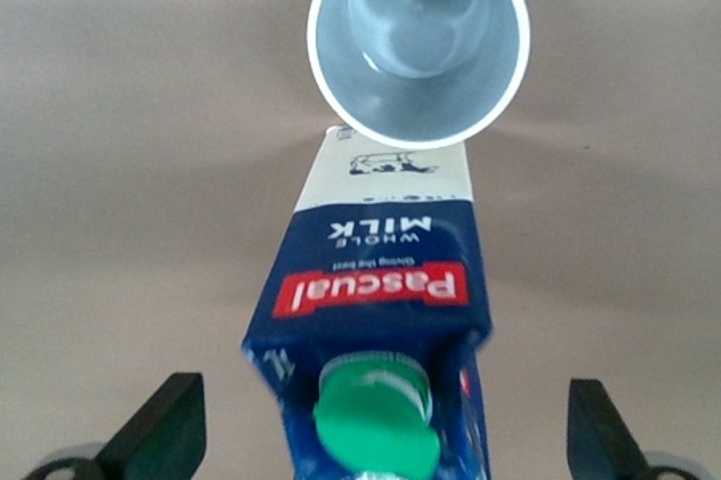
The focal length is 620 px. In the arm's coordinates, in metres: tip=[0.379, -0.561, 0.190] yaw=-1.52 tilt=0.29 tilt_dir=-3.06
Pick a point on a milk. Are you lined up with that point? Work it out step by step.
Milk: pixel (374, 287)
Where the gripper would land: (387, 412)
Error right in the image ≈ -0.003 m
Error up in the image ≈ 0.030 m
Image right, in the arm's axes = (cos(yaw), sin(yaw)) = (cos(-1.52), sin(-1.52)) = (0.051, -0.999)
Image up, in the arm's axes = (-sin(yaw), cos(yaw)) = (0.999, 0.051)
Move = error right × image right + error up × image up = -0.003 × (0.051, -0.999) + 0.030 × (0.999, 0.051) = (0.030, 0.005) m
New position = tip + move = (0.379, -0.561) + (0.030, 0.005) = (0.409, -0.556) m
Length of the move = √(0.030² + 0.005²) = 0.030 m
Lined up (within 0.02 m)? 0.030 ≥ 0.02, so no
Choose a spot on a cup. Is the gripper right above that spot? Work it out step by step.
Cup: pixel (418, 29)
Where the gripper would land: (387, 412)
Error right in the image ≈ 0.010 m
Error up in the image ≈ 0.074 m
Image right, in the arm's axes = (cos(yaw), sin(yaw)) = (cos(-1.52), sin(-1.52)) = (0.051, -0.999)
Image up, in the arm's axes = (-sin(yaw), cos(yaw)) = (0.999, 0.051)
Move = error right × image right + error up × image up = 0.010 × (0.051, -0.999) + 0.074 × (0.999, 0.051) = (0.074, -0.006) m
New position = tip + move = (0.379, -0.561) + (0.074, -0.006) = (0.453, -0.567) m
Length of the move = √(0.074² + (-0.006)²) = 0.074 m
Lined up (within 0.02 m)? 0.074 ≥ 0.02, so no
